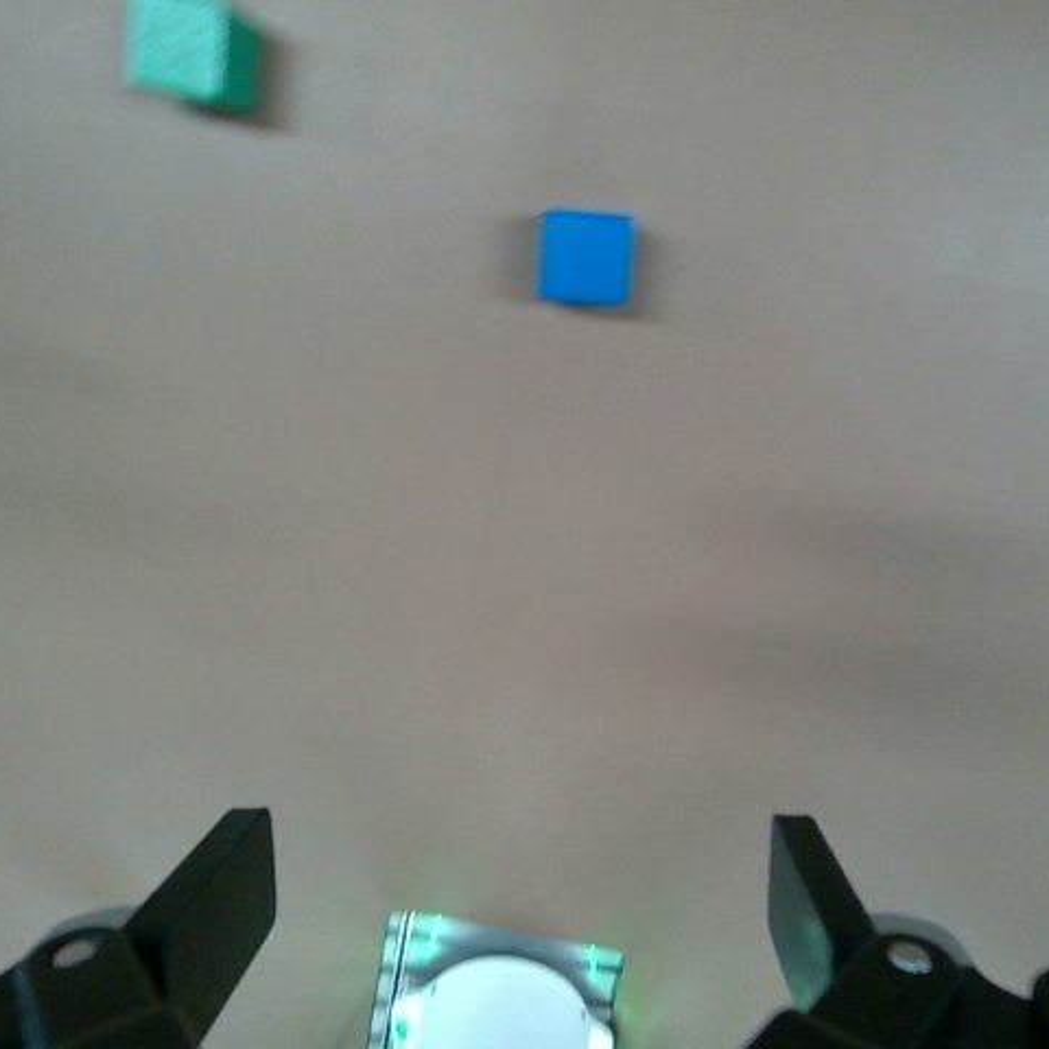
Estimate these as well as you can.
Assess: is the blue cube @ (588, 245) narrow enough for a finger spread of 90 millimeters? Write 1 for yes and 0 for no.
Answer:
1
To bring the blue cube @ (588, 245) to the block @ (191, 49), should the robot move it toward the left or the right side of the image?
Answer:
left
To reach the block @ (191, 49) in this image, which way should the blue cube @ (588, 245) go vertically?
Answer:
up
